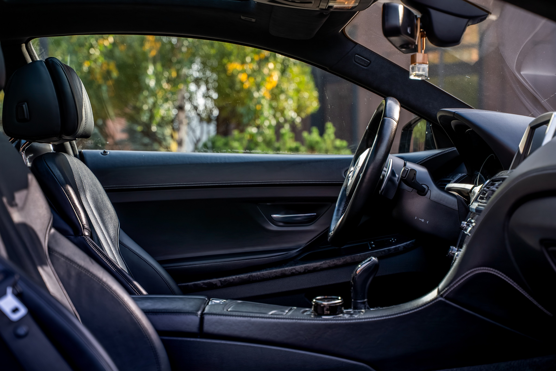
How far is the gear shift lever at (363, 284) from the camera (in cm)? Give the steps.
Endpoints: (370, 256), (358, 309)
True span: about 10.9 cm
Apparent span = sqrt((370 - 358)^2 + (309 - 256)^2) = 54 px
Focal length: about 940 px
Distance = focal length * true span / apparent span = 940 * 10.9 / 54 = 189.7 cm
